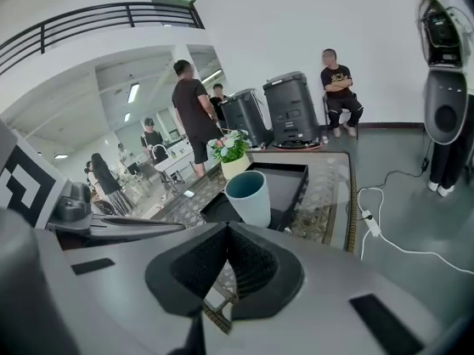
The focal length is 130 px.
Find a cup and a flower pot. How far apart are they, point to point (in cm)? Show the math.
Cup: at (255, 212), depth ≈ 22.1 cm
Flower pot: at (232, 168), depth ≈ 51.3 cm
Offset across the image ≈ 6.9 cm
Depth offset = 51.3 - 22.1 = 29.2 cm
Total distance = √(offset across the image² + depth offset²) = √(6.9² + 29.2²) = 30.0 cm
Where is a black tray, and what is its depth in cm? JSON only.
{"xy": [285, 179], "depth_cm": 40.0}
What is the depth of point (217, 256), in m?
0.081
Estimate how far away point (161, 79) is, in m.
3.174
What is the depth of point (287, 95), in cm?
143.8
